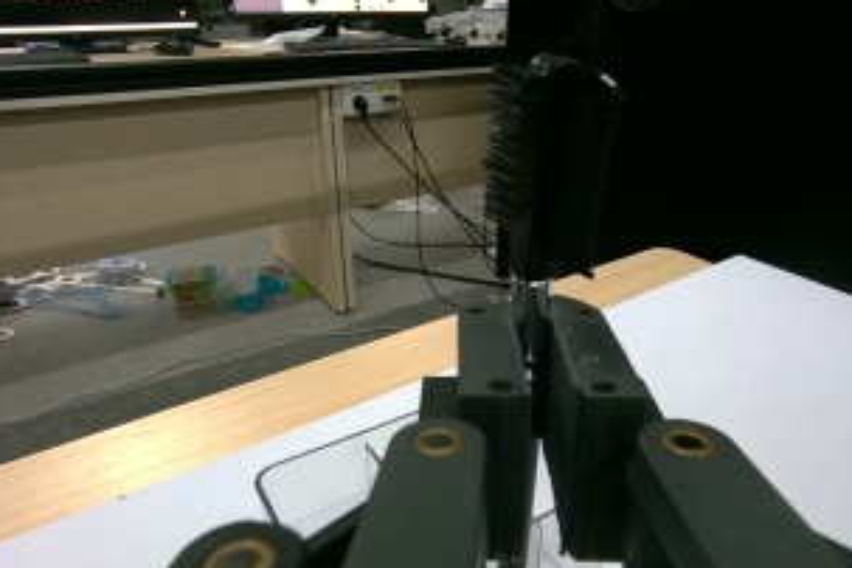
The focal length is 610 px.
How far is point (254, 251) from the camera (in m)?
2.311
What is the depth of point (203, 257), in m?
2.263
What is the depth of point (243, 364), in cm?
164.7
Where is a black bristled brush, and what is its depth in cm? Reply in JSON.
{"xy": [549, 164], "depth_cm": 9.8}
